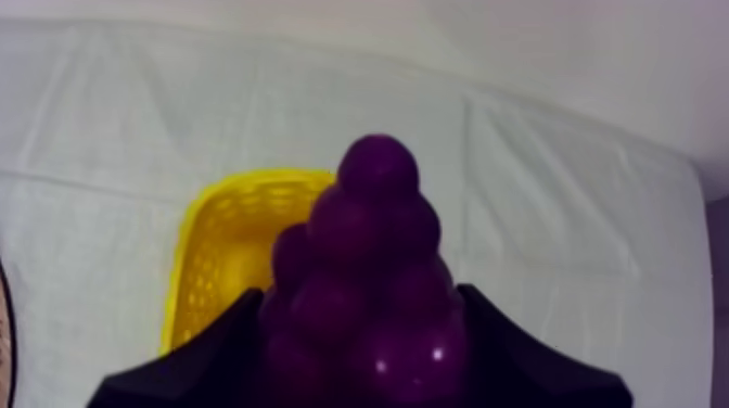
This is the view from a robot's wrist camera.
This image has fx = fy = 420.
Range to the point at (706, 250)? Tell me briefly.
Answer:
19.6 in or so.
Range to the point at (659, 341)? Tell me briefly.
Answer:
17.1 in or so.
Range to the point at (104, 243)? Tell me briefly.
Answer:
13.0 in or so.
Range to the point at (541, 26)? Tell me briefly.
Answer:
14.9 in or so.
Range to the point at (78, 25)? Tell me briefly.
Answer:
14.8 in or so.
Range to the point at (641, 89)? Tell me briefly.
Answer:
17.1 in or so.
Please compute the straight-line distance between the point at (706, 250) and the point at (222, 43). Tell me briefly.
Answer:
approx 28.4 in
